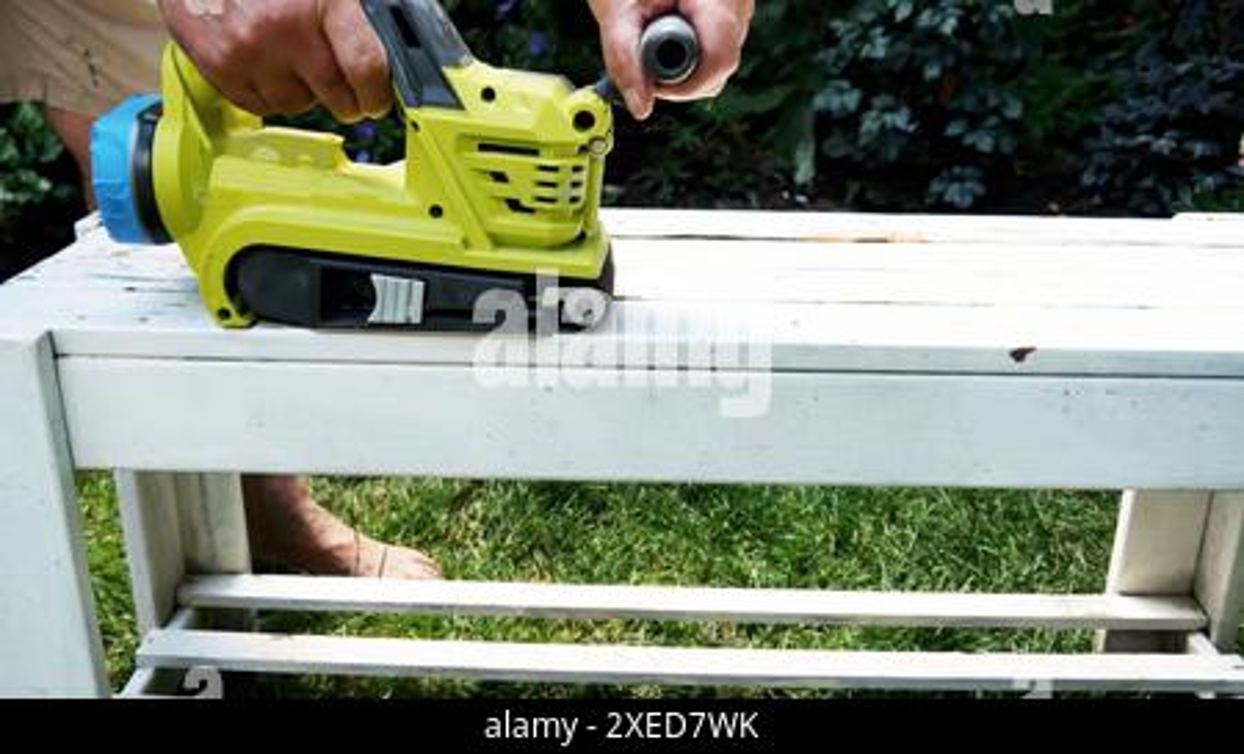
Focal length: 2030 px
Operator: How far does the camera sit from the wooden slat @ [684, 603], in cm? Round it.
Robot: 162
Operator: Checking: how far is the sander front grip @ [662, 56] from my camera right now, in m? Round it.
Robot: 1.25
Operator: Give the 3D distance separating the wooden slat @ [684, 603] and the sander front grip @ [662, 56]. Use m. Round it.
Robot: 0.53
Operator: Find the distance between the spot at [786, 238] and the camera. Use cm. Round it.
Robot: 151
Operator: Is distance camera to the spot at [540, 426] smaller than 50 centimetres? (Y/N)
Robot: N
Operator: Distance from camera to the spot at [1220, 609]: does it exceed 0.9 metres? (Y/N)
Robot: Y
